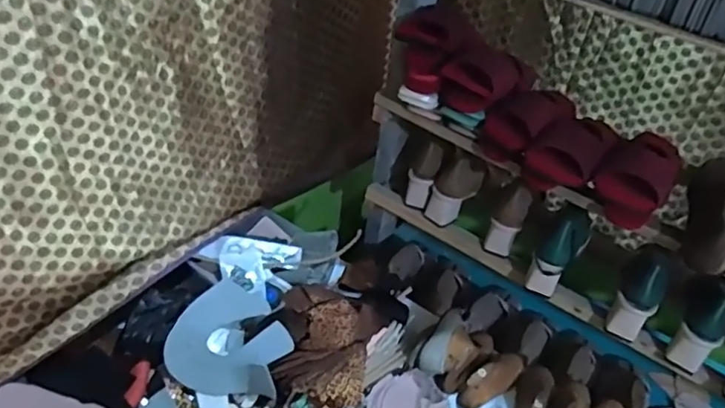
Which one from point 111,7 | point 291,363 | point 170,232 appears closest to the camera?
point 111,7

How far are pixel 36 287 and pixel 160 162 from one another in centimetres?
24.7

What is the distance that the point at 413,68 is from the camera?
90.3 centimetres

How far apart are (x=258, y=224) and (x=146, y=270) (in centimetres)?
22.5

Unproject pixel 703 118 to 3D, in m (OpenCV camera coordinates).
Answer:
(0.593, -0.149, 0.991)

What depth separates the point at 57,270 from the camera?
0.799 meters

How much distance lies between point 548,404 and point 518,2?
0.729 m

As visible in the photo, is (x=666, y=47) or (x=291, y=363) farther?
(x=666, y=47)

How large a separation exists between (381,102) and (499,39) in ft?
1.116

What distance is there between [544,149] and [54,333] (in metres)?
0.749

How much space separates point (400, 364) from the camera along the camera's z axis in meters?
0.909

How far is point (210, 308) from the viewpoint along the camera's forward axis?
86.9 centimetres

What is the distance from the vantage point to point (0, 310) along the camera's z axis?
2.619ft

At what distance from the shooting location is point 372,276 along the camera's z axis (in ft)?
3.531

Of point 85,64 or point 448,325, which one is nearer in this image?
point 85,64

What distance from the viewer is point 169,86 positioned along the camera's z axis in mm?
839

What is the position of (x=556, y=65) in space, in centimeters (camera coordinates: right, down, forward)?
(37.7, -27.0, 110.6)

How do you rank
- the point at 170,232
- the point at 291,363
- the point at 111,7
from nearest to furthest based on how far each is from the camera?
1. the point at 111,7
2. the point at 291,363
3. the point at 170,232

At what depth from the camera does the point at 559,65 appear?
1.103 m

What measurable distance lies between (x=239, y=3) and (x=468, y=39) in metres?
0.349

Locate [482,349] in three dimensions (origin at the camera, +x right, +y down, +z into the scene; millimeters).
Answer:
(196, 238, 925)

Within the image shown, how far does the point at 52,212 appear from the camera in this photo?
772 mm
